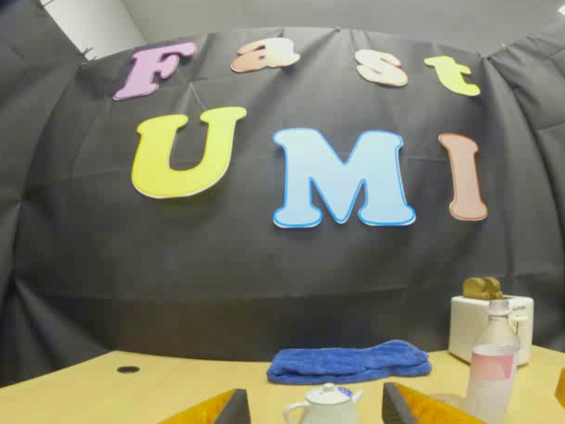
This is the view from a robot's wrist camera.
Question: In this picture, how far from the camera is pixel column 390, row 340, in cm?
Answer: Around 64.8 centimetres.

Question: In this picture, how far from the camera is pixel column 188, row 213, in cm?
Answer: Around 76.5 centimetres.

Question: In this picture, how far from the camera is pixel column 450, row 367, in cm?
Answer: Around 49.1 centimetres.

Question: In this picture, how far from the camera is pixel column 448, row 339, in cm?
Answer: Around 63.4 centimetres.

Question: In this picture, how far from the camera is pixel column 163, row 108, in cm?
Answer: Around 91.7 centimetres.

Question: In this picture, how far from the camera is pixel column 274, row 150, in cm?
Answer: Around 81.5 centimetres.

